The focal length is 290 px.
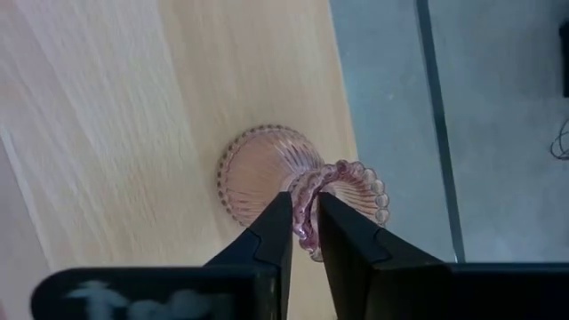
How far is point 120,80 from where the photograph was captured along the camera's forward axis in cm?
15.6

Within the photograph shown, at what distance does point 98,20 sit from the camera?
0.151 m

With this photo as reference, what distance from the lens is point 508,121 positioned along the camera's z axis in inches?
66.60

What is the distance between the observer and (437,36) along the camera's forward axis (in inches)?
58.49

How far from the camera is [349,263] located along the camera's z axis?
2.89 inches

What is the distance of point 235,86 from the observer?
0.577 ft

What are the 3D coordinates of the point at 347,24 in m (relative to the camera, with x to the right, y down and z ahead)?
(0.294, -0.609, 1.317)

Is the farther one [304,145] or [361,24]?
[361,24]

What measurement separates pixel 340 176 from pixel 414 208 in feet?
5.092

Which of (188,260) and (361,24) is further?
(361,24)

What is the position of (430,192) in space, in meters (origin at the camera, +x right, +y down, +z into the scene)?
(0.788, 0.185, 1.534)

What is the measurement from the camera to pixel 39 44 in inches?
5.66

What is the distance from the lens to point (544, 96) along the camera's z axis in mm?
1778

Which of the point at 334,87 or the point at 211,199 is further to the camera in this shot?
the point at 334,87

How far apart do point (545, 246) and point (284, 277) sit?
2.544 m

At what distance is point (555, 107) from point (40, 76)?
2.505 m

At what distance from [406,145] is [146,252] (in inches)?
58.39

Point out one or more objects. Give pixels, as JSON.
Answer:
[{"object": "pink glass holder", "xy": [268, 173]}]
